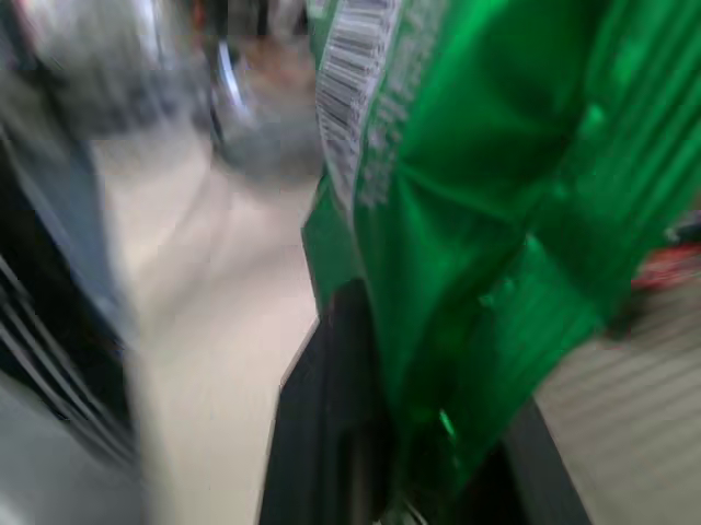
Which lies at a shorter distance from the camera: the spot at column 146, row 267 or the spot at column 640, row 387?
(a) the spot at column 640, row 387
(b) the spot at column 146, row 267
a
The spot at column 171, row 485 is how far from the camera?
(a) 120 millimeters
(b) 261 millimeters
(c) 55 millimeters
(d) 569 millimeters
b
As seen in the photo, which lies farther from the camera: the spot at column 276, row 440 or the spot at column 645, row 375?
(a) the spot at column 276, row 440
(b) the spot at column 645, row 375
b
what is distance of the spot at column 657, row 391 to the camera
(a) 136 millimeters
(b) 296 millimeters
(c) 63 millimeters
b
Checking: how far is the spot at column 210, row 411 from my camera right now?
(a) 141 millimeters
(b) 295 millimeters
b
